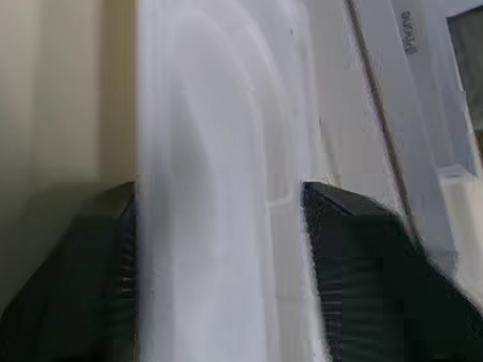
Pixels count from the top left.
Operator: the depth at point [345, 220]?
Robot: 86 mm
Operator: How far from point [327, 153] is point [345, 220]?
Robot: 141 mm
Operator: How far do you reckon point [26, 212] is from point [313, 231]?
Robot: 52 mm
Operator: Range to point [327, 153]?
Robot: 225 mm
